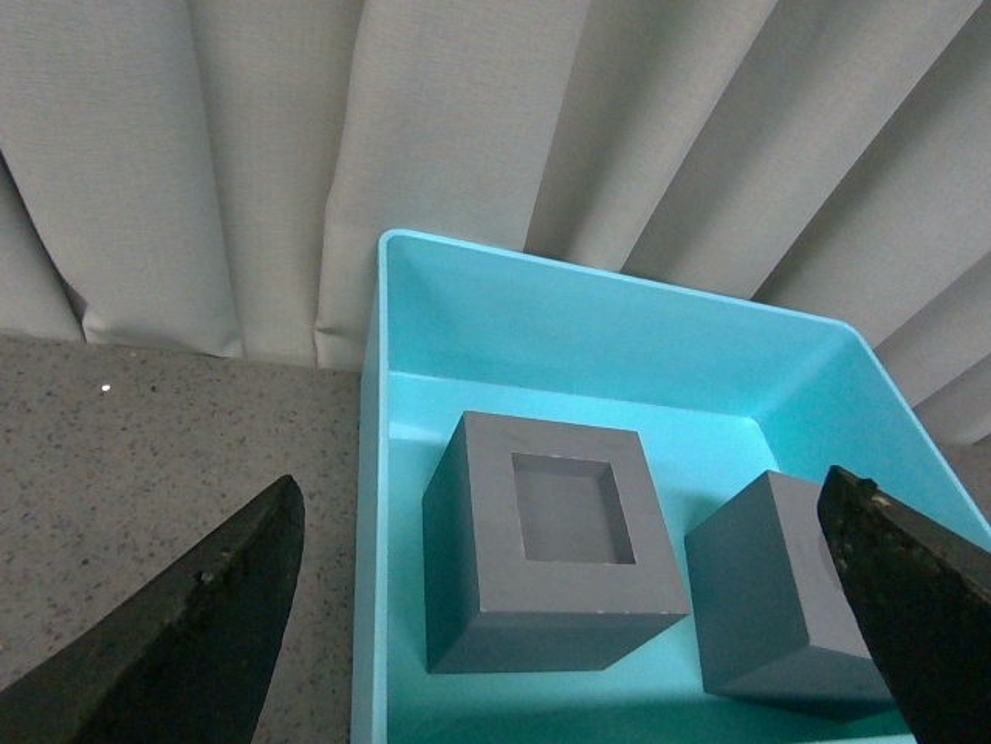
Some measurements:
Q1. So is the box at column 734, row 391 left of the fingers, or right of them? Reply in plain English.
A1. Right, judging by the image.

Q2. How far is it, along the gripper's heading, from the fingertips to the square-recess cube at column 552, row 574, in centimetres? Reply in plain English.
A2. Around 8.7 cm forward.

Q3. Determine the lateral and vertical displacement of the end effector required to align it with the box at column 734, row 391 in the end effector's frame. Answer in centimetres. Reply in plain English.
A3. In the gripper frame, pointing the fingers straight at the box at column 734, row 391 calls for a shift of 16.4 cm right and 16.2 cm down.

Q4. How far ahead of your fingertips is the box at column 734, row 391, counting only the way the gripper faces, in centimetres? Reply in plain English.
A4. Around 30.3 cm to go.

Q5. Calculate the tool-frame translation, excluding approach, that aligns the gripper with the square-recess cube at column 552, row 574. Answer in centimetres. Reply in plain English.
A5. The gripper should go 1.2 cm right and 11.3 cm down.

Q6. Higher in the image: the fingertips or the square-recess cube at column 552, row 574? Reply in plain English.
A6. The fingertips are higher in the image.

